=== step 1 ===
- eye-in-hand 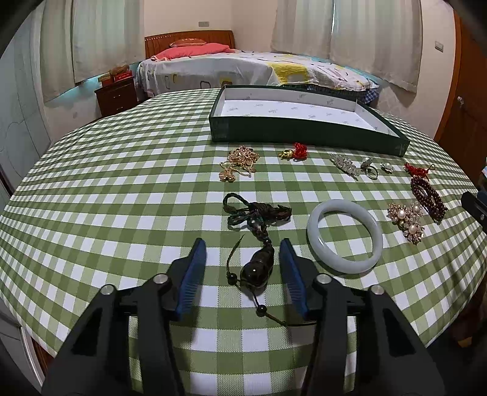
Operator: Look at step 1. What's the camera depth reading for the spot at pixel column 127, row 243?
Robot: Roughly 0.13m
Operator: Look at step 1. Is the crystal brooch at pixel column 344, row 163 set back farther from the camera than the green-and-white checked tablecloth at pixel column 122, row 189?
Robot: Yes
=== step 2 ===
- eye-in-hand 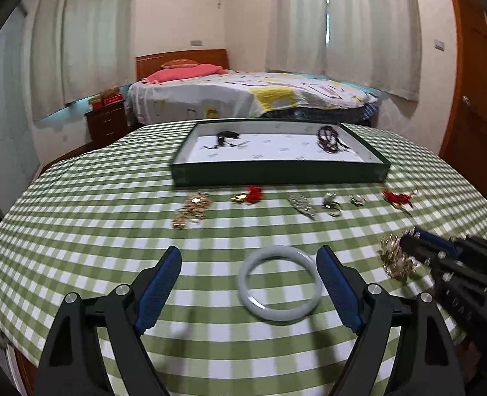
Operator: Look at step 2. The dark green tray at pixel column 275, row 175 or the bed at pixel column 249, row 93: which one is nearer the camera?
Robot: The dark green tray
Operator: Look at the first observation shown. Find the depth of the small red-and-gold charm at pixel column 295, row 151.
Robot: Roughly 0.21m
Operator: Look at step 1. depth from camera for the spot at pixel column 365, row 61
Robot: Roughly 1.08m
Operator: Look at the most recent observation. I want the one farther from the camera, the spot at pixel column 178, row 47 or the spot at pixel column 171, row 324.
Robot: The spot at pixel column 178, row 47
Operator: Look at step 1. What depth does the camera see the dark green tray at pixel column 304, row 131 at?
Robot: Roughly 0.22m
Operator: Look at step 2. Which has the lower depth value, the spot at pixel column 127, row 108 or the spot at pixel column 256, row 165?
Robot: The spot at pixel column 256, row 165
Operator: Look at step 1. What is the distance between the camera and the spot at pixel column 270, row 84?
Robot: Roughly 0.55m
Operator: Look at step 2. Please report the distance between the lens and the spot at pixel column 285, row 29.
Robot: Roughly 1.56m
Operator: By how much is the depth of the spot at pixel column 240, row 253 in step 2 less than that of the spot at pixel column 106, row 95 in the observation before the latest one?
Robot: 1.19m
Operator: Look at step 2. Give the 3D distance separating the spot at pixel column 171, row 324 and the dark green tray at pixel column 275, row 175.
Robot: Roughly 0.21m
